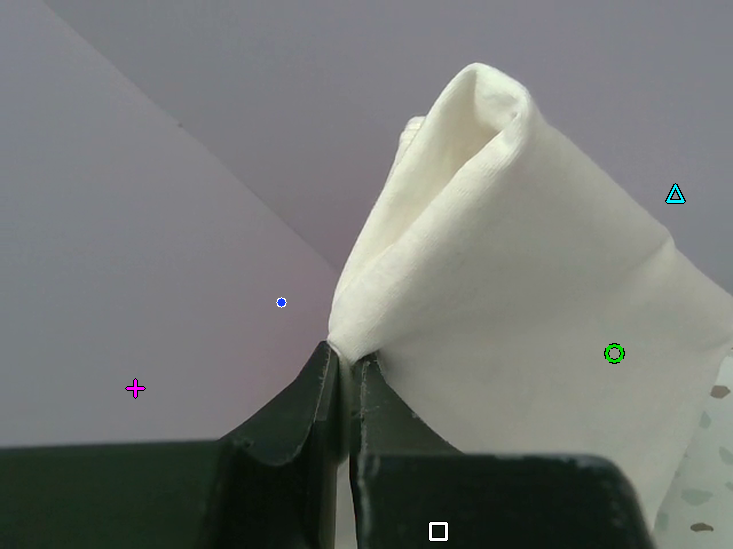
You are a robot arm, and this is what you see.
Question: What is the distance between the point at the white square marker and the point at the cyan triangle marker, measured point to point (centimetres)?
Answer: about 36.1 cm

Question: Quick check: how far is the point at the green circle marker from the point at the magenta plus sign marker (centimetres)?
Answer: about 35.3 cm

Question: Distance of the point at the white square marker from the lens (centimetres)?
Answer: about 3.0 cm

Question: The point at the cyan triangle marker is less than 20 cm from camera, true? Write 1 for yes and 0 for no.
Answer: 0

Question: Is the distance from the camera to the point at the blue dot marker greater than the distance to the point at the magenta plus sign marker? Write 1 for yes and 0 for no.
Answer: 1

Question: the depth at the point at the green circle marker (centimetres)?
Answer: about 17.1 cm

